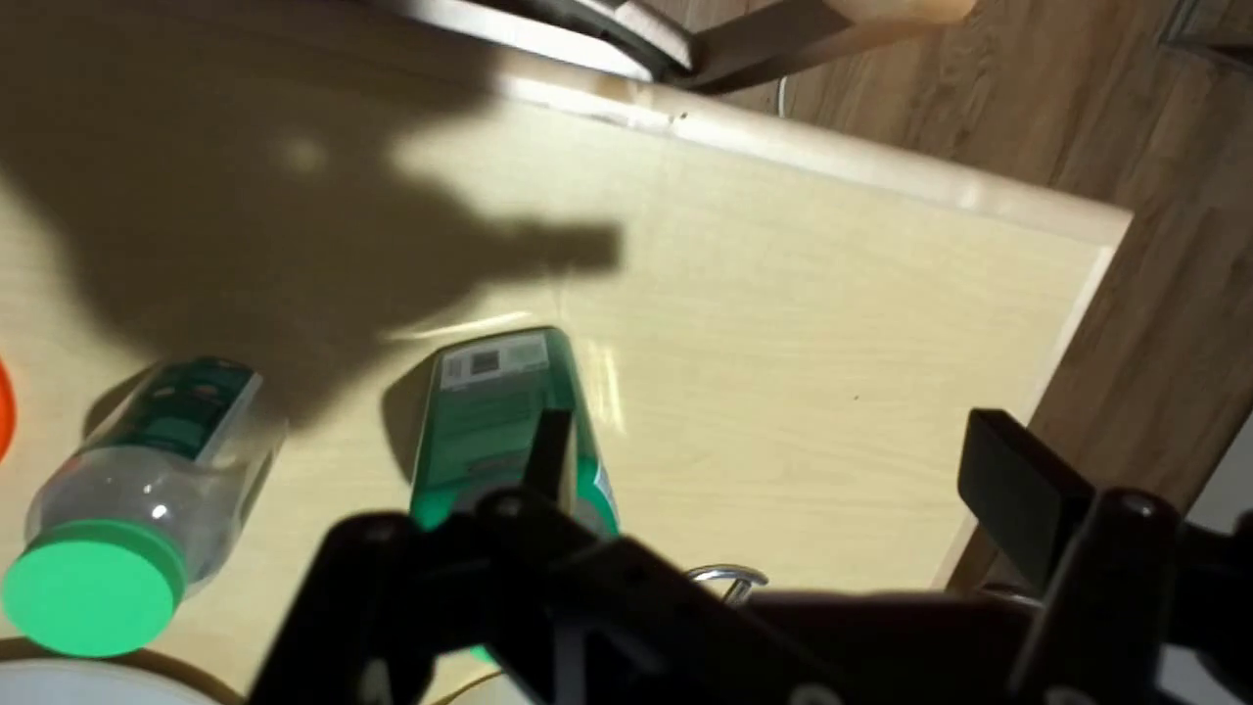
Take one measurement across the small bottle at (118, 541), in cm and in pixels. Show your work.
Real size ≈ 15.6 cm
Edge pixels: (33, 638), (261, 379)
Size in pixels = √((261 - 33)² + (638 - 379)²) = 345 px
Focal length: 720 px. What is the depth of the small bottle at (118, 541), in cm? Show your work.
Distance from the camera = focal length × real size / size in pixels = 720 × 15.6 / 345 = 32.6 cm
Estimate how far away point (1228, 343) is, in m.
1.596
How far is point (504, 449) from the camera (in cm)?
31.7
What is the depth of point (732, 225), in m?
0.442
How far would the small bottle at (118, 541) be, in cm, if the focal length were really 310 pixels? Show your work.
Distance from the camera = focal length × real size / size in pixels = 310 × 15.6 / 345 = 14.0 cm
